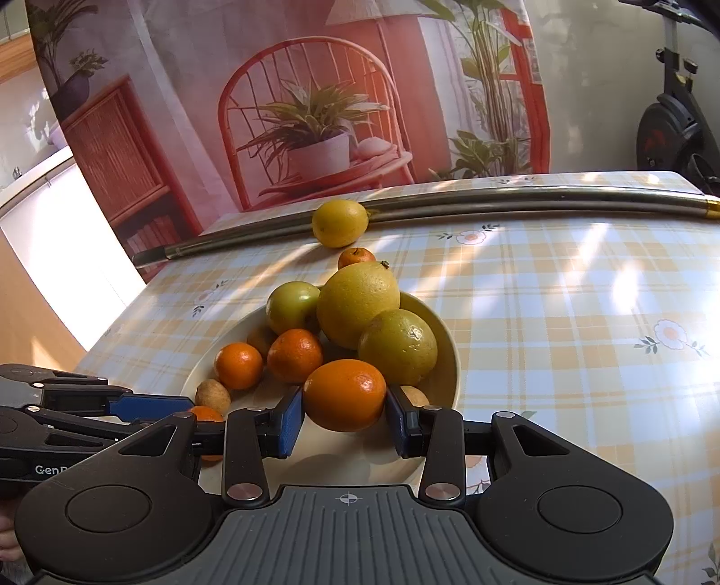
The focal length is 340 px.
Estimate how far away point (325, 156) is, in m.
0.691
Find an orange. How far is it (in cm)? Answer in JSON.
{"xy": [343, 394], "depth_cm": 12.9}
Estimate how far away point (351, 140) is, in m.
0.686
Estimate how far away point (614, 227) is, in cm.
25.8
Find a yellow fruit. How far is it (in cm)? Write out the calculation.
Pixel: (358, 291)
Opposite edges: (323, 332), (388, 268)
Span in pixels = √((388 - 323)² + (332 - 268)²) = 91 px
Real span ≈ 6.1 cm
Depth = focal length × real span / span in pixels = 340 × 6.1 / 91 = 22.8 cm
